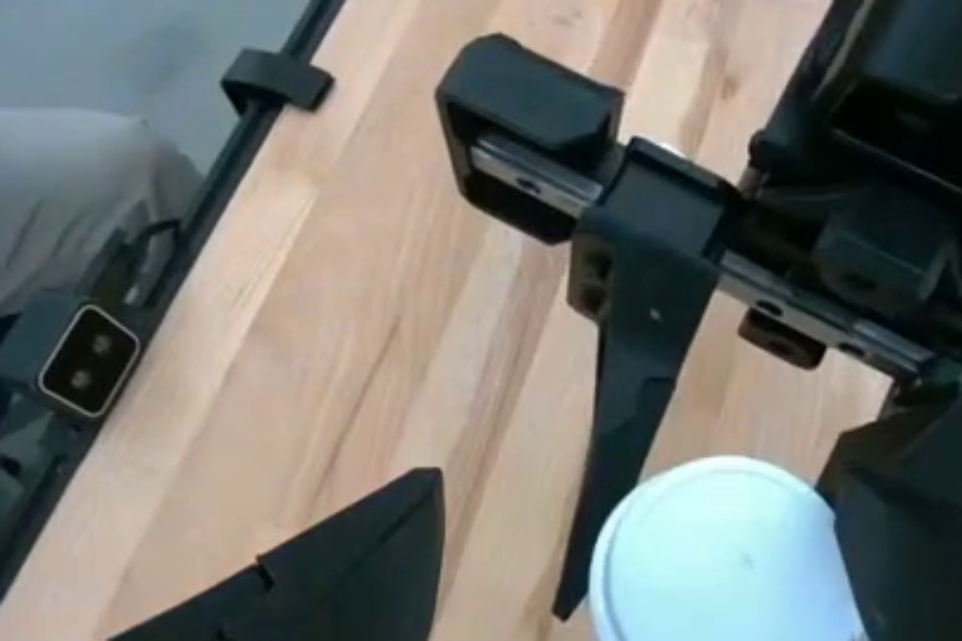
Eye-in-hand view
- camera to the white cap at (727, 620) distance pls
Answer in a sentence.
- From the look of it, the white cap at (727, 620) is 105 millimeters from the camera.
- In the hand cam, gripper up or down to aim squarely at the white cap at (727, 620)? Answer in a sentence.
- Aiming the end effector at the white cap at (727, 620) requires, in the camera image, a move down.
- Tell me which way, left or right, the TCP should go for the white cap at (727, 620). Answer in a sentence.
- In the photo, the white cap at (727, 620) is found to the right of the gripper.
